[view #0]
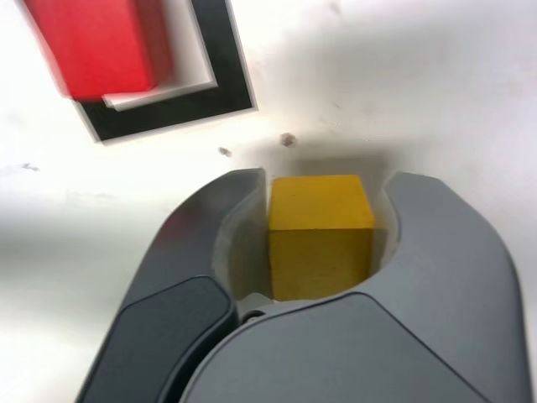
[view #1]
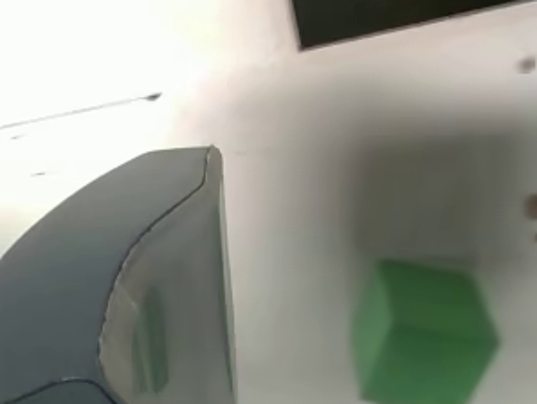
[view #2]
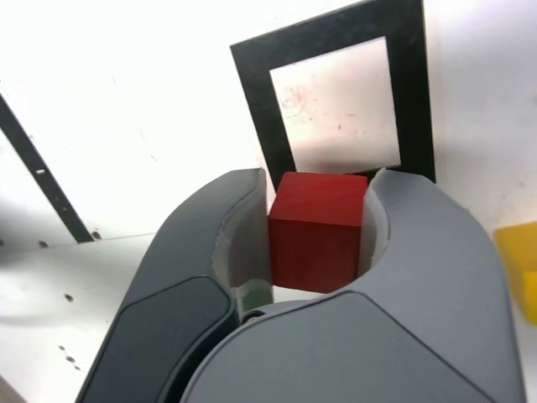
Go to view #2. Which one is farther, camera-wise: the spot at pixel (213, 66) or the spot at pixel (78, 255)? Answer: The spot at pixel (78, 255) is further.
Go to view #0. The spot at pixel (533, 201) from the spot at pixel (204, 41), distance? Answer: It comes to 224 mm.
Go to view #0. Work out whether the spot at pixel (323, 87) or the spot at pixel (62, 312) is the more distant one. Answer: The spot at pixel (62, 312) is deeper.
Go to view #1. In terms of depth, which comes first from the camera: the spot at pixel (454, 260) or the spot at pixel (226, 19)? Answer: The spot at pixel (226, 19), I think.
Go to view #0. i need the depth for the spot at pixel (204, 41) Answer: 163 mm.
